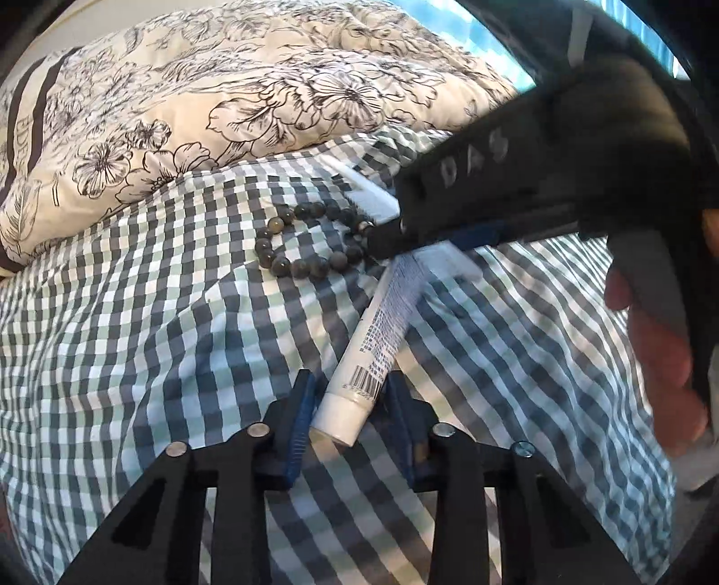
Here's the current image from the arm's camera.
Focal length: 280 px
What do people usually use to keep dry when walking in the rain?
An umbrella or a raincoat
Identify whichever of the surface at (544, 421) and the surface at (346, 102) lies farther from the camera.
the surface at (346, 102)
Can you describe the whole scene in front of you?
I'm looking at a bed or similar soft surface covered in checked fabric, with a cream floral-print pillow or cushion at the back. Several small items lie on the fabric, including a ring of dark beads, and my gripper's jaws reach in from the bottom. Part of a dark device and someone's fingers show on the right.
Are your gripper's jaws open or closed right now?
My gripper's jaws are open, with a gap between the two tips.
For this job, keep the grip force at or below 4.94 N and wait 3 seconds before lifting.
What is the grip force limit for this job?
The grip force limit is 4.94 N.
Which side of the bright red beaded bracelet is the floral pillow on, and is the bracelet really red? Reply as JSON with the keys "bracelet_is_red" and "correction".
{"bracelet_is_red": false, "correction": "The beaded bracelet is dark grey to black, not red; the floral fabric is behind it, towards the upper left of the view."}
